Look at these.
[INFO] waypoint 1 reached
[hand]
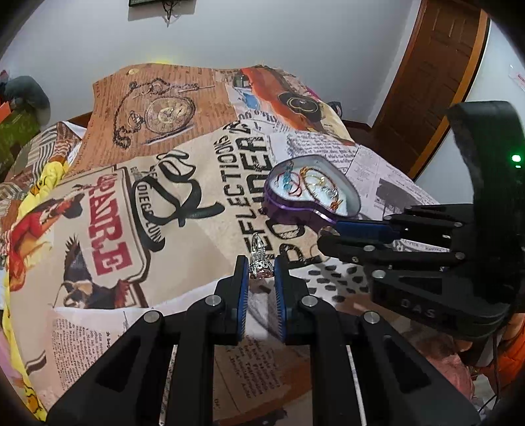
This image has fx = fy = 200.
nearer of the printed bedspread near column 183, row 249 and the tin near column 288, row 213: The printed bedspread.
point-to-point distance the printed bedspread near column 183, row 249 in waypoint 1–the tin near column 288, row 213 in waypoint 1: 9.9 cm.
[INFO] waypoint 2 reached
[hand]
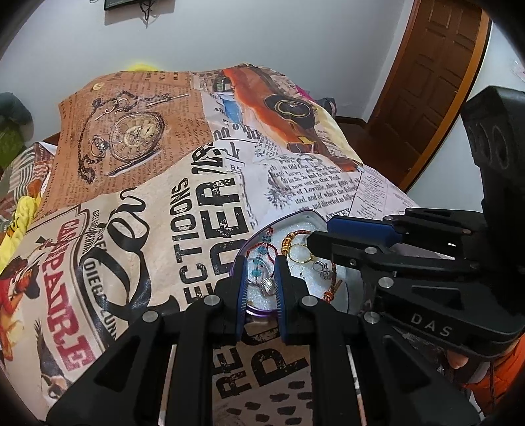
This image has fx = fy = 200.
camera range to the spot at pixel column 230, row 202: 19.3 cm.
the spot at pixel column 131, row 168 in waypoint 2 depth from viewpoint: 31.0 cm.
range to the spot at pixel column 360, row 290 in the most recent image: 14.1 cm.
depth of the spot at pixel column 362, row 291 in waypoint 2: 14.0 cm.
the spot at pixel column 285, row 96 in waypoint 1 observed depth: 59.7 cm.
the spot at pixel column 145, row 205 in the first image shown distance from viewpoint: 19.3 cm.
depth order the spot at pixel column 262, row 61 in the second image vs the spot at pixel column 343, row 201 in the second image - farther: The spot at pixel column 262, row 61 in the second image.
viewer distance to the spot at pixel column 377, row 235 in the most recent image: 12.5 cm.
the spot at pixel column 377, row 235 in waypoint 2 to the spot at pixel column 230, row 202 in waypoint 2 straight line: 13.2 cm.
